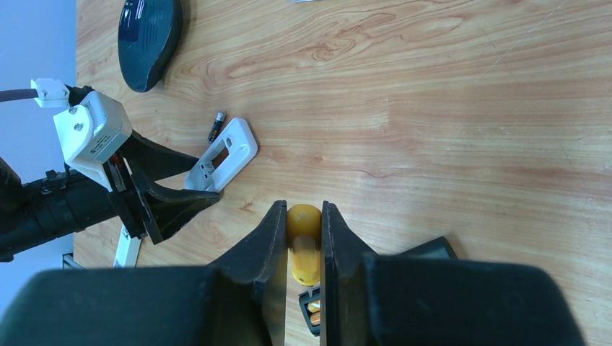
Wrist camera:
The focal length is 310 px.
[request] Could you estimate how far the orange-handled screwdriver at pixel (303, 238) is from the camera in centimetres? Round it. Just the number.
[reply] 12
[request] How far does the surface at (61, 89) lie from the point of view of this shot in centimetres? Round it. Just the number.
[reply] 24
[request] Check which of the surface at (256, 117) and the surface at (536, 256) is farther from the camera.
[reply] surface at (256, 117)
